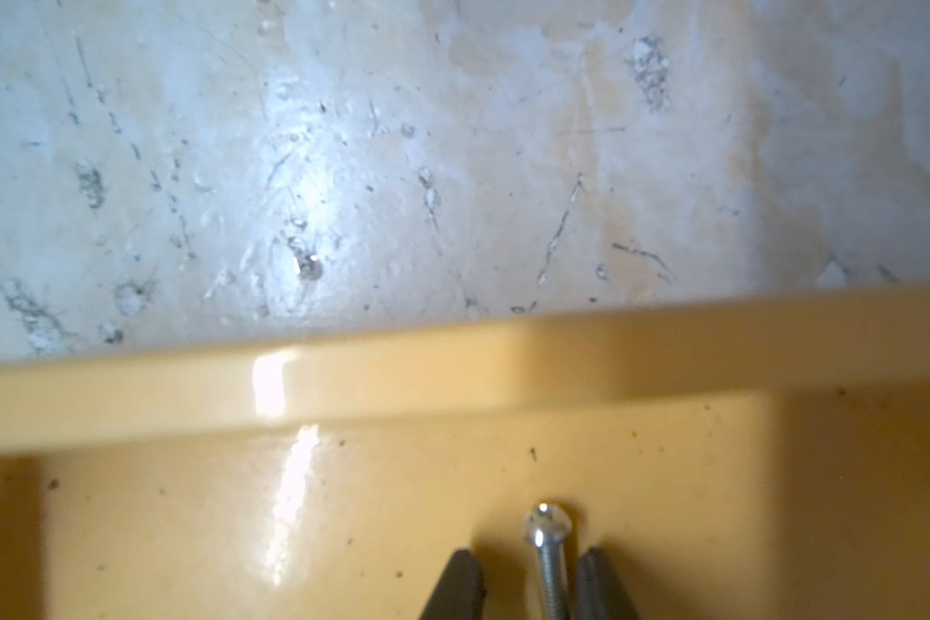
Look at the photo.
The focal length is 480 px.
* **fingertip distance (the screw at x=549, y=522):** 0.016 meters.
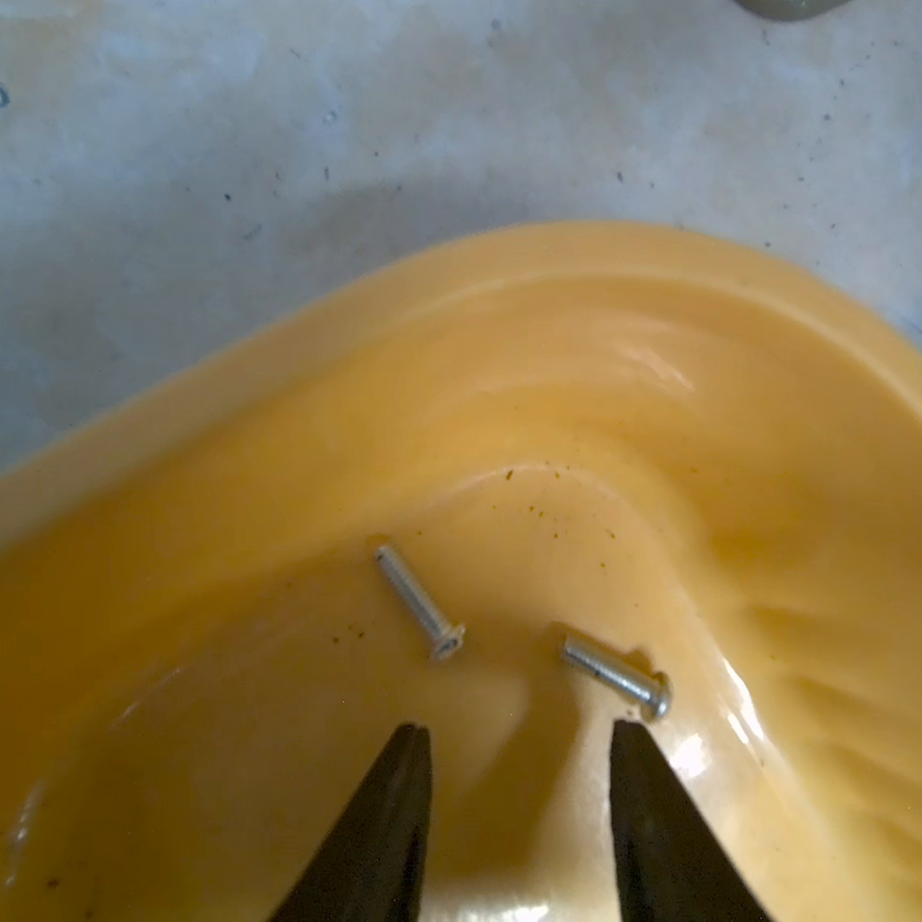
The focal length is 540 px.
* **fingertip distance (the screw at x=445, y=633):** 0.025 meters.
